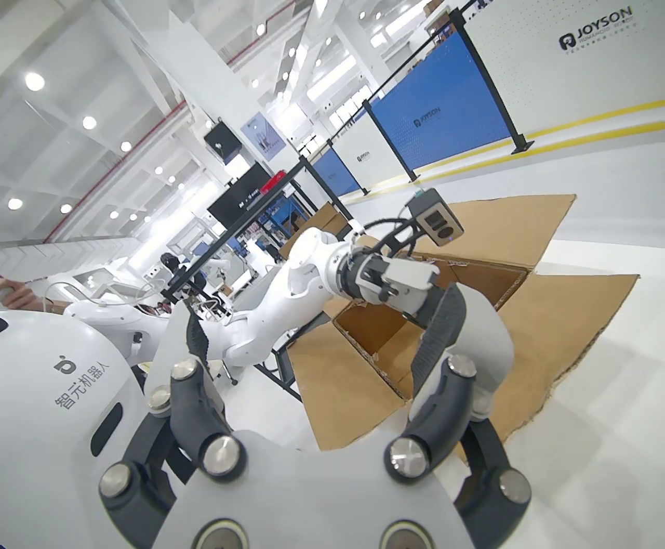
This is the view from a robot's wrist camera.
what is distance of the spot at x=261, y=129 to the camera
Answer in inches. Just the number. 137.9
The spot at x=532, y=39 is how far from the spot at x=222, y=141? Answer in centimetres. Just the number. 346.8
